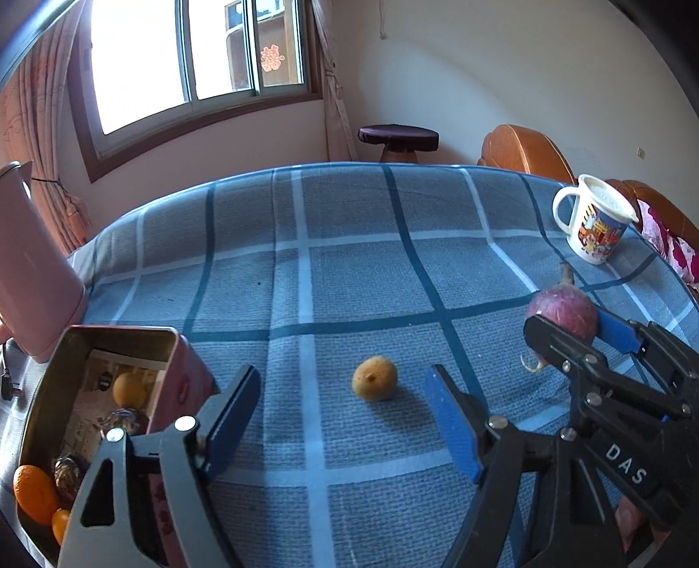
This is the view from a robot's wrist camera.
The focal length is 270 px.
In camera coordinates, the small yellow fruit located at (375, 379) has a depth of 5.6 inches.
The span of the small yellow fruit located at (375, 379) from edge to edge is 1.0 inches.
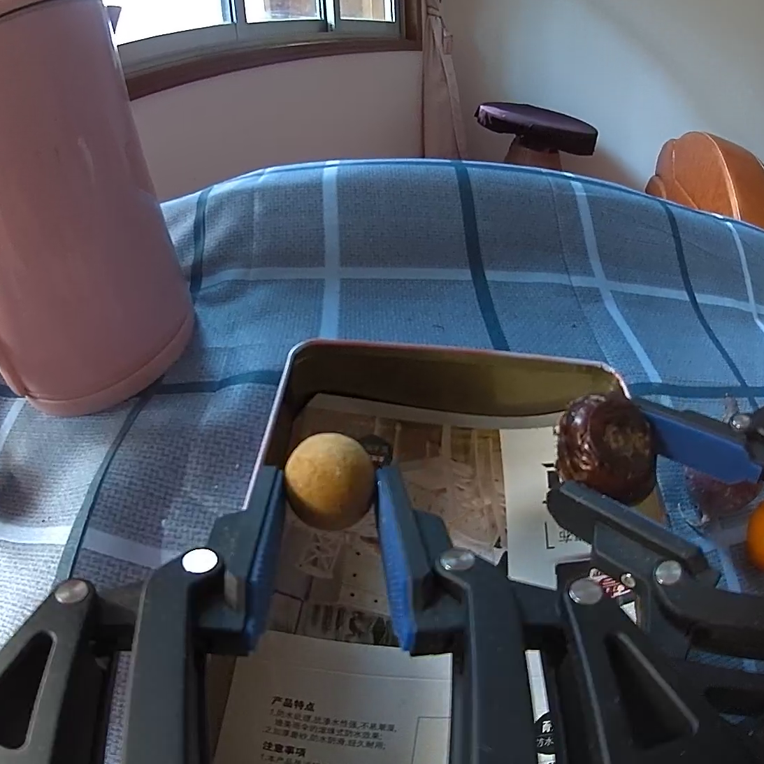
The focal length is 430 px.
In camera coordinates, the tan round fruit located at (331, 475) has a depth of 4.2 inches.
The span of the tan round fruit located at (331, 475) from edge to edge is 0.9 inches.
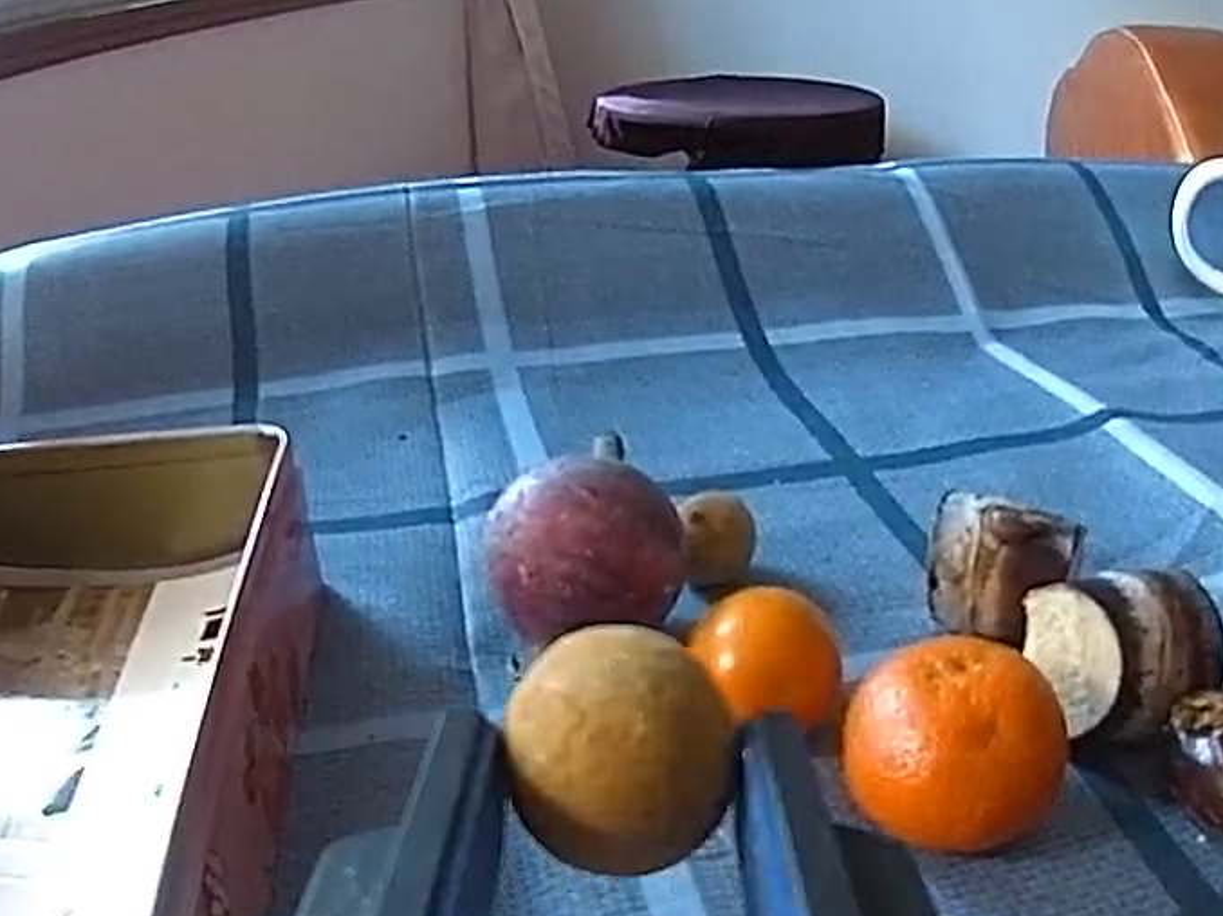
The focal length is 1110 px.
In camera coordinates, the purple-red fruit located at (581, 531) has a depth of 9.9 inches.
